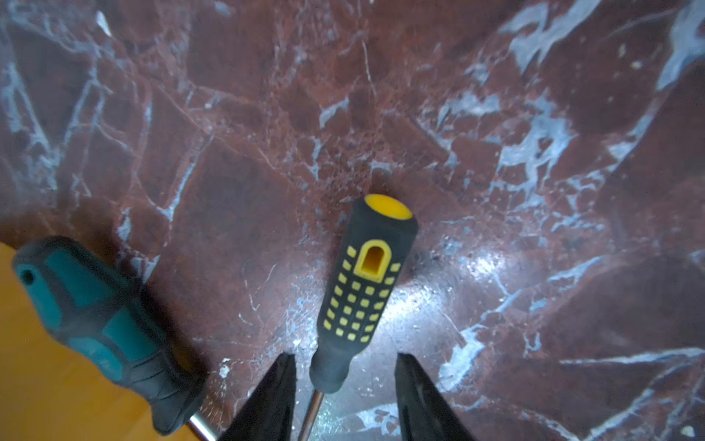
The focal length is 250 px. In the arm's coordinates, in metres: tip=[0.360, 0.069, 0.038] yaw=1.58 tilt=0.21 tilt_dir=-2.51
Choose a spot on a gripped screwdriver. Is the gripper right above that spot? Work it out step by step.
Gripped screwdriver: at (86, 302)
Where the gripper would land: (347, 348)
Error right in the image ≈ -0.120 m
Error up in the image ≈ 0.010 m
Image right, in the arm's axes = (cos(yaw), sin(yaw)) = (cos(1.58), sin(1.58)) = (-0.009, 1.000)
Image up, in the arm's axes = (-sin(yaw), cos(yaw)) = (-1.000, -0.009)
Move = error right × image right + error up × image up = -0.120 × (-0.009, 1.000) + 0.010 × (-1.000, -0.009) = (-0.009, -0.120) m
Target = tip + move = (0.360, 0.069) + (-0.009, -0.120) = (0.351, -0.051) m
Distance to move = √((-0.009)² + (-0.120)²) = 0.120 m
Lined up (within 0.02 m)? 0.120 ≥ 0.02, so no
